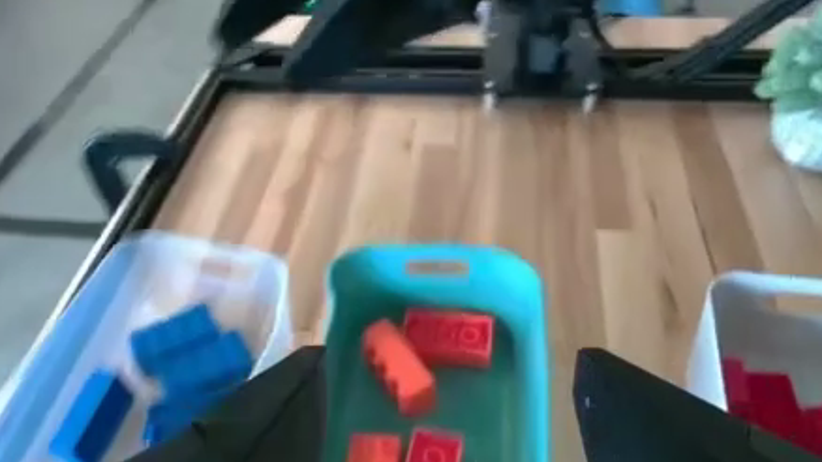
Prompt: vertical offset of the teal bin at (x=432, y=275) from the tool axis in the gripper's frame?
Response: 94 millimeters down

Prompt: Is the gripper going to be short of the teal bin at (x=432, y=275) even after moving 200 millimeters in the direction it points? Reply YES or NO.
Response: YES

